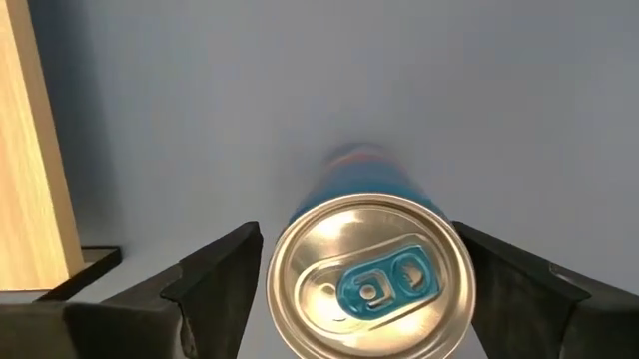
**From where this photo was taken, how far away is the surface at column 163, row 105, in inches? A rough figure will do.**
8

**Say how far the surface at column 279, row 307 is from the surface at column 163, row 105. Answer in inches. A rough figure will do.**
7

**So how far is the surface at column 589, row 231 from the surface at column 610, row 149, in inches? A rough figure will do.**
2

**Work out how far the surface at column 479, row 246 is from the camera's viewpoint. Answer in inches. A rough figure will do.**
3

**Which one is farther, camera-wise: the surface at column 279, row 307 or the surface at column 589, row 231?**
surface at column 589, row 231

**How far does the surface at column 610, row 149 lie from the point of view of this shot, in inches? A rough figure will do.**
8

